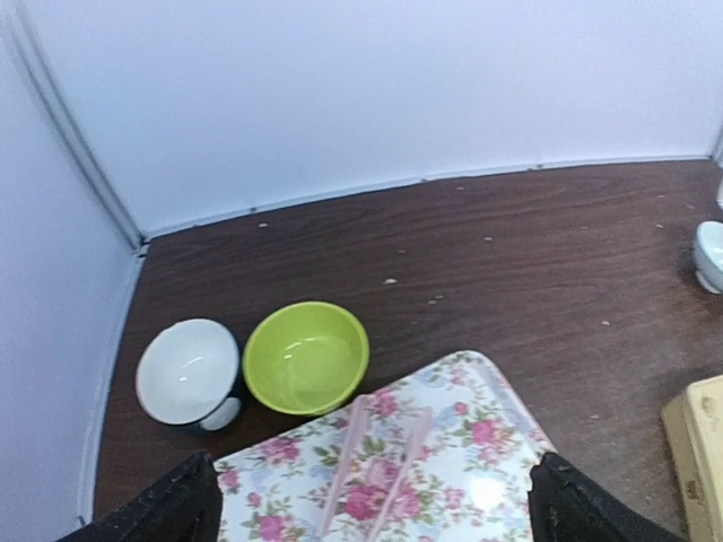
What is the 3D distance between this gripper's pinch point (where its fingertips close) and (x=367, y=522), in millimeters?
227

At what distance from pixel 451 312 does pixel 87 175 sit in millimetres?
556

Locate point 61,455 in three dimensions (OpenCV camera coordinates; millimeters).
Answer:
(-372, 208, 319)

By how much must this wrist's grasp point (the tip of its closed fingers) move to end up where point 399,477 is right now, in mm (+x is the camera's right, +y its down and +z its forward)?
(22, 110, 198)

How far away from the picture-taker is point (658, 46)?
417 mm

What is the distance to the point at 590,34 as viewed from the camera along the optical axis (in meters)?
0.412

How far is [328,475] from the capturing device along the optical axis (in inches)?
11.75

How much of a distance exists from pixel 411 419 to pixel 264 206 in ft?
1.329

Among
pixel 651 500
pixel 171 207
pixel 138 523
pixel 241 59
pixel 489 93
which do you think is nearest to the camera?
pixel 138 523

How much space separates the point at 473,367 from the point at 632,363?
179 millimetres

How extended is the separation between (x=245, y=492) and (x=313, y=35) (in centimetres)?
50.5

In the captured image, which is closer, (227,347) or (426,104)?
(227,347)

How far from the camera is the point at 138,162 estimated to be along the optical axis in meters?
0.483

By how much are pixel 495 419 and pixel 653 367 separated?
0.634 feet

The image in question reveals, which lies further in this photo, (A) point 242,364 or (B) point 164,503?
(A) point 242,364

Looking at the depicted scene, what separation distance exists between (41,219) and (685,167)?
106.4 cm

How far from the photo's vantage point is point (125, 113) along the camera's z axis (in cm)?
42.2

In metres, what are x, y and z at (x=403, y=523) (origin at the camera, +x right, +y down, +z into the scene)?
(0.026, 0.195, 0.266)

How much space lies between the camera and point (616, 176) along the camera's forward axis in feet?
1.748

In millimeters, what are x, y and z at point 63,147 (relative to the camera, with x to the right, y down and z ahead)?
(-446, -196, 404)

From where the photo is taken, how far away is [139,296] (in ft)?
1.542

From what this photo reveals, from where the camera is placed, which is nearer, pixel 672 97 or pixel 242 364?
pixel 242 364

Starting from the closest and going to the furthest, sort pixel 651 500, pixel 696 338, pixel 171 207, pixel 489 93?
pixel 651 500 → pixel 696 338 → pixel 489 93 → pixel 171 207

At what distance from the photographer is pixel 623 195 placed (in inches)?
19.64

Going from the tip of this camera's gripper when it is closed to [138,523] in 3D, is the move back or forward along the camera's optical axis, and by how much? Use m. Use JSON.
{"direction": "back", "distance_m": 0.037}

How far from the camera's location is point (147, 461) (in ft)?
1.047

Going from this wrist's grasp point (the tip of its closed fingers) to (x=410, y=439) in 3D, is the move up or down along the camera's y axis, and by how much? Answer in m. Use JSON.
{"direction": "down", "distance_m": 0.085}
